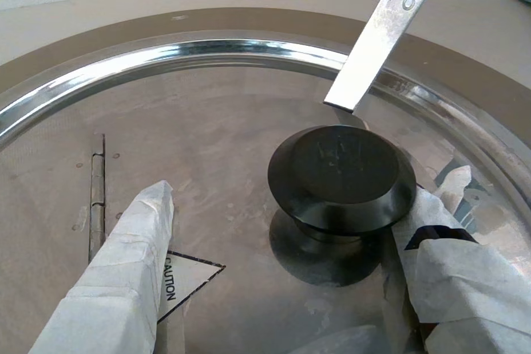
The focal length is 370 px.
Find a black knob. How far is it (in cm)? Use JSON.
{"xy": [341, 173], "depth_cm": 9.8}
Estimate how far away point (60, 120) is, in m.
0.16
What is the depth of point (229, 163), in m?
0.13
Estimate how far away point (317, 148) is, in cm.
10.3
